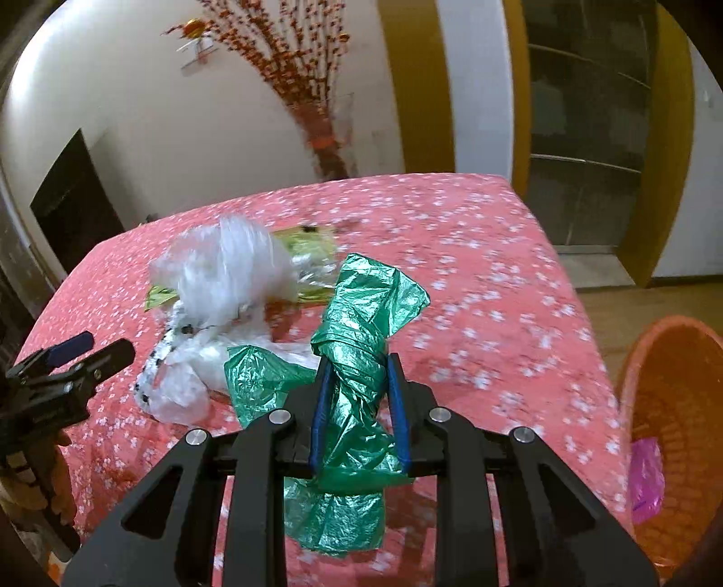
Distance between the crumpled green plastic bag at (362, 325) and the spot at (200, 362) please

12.2 centimeters

The spot at (518, 104) is how far from the camera?

57.9 centimeters

Where in the image do you see a red flowered tablecloth, and how far from the camera (in cm)?

(475, 253), 24.3 centimeters

